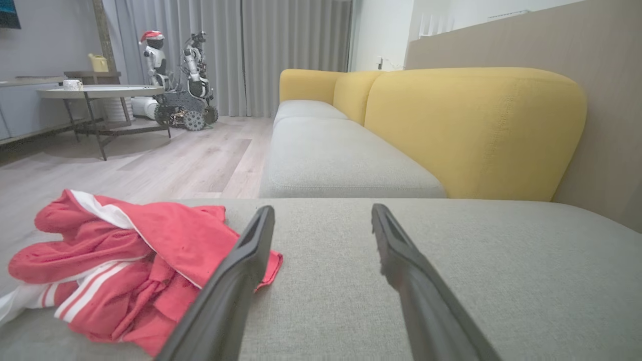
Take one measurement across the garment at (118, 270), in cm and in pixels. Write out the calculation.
True size ≈ 14.2 cm
Endpoints: (103, 341), (133, 204)
Apparent size = sqrt((133 - 103)^2 + (341 - 204)^2) = 140 px
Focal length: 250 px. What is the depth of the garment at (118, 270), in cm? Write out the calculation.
Distance from the camera = focal length * true size / apparent size = 250 * 14.2 / 140 = 25.4 cm
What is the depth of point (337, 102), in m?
2.476
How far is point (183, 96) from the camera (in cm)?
260.8
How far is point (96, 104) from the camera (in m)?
2.440
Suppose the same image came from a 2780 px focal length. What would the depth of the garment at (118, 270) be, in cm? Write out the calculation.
Distance from the camera = focal length * true size / apparent size = 2780 * 14.2 / 140 = 282.0 cm
